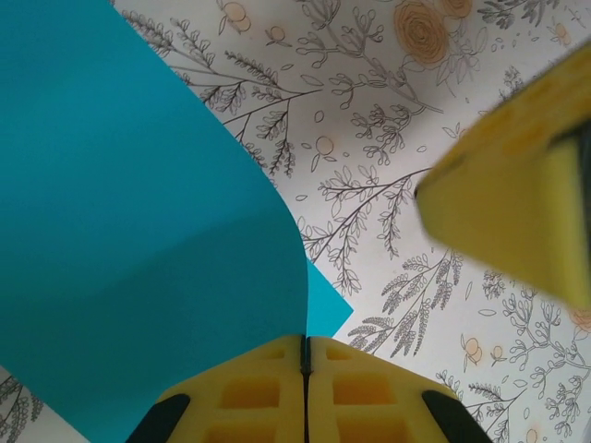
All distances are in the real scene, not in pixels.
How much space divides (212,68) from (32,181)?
7.9 cm

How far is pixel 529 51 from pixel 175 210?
254mm

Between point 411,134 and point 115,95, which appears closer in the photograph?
point 115,95

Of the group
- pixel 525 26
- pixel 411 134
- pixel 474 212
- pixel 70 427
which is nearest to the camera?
pixel 474 212

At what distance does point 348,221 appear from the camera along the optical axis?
6.63 inches

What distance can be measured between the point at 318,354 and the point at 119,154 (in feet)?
0.328

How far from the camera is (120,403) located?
0.120m

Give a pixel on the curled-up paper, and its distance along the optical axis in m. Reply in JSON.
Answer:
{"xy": [138, 231], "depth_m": 0.127}

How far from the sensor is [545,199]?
2.57 inches

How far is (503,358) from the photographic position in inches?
7.92

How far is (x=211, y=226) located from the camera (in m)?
0.138

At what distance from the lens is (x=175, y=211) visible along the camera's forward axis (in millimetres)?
133

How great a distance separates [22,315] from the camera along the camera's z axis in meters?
0.111

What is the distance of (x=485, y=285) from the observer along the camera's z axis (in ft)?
0.658

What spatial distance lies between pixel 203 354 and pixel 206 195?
0.196ft

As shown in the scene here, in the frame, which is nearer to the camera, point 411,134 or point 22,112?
point 22,112

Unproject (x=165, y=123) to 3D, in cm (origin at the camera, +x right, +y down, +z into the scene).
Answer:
(-5.1, -3.8, 13.7)

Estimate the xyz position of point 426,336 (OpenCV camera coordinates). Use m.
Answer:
(0.064, 0.057, 0.180)
